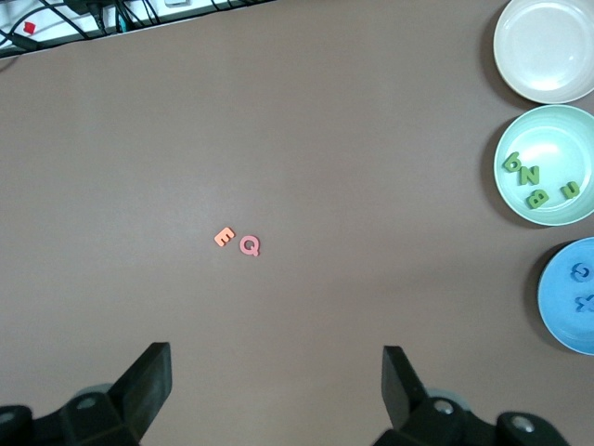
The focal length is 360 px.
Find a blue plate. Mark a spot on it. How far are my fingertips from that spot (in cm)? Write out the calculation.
Where the fingertips would meet: pixel (277, 363), depth ~ 16.4 cm
Blue plate: pixel (566, 287), depth ~ 60.6 cm
Forward = object depth - fingertip depth = 60.6 - 16.4 = 44.2 cm
Right of the fingertips ~ 46.4 cm
Down from the fingertips ~ 4.1 cm
Straight-line distance = sqrt(forward**2 + right**2 + down**2) = sqrt(44.2**2 + 46.4**2 + 4.1**2) = 64.2 cm
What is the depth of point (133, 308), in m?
0.636
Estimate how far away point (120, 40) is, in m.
0.627
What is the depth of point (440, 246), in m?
0.619
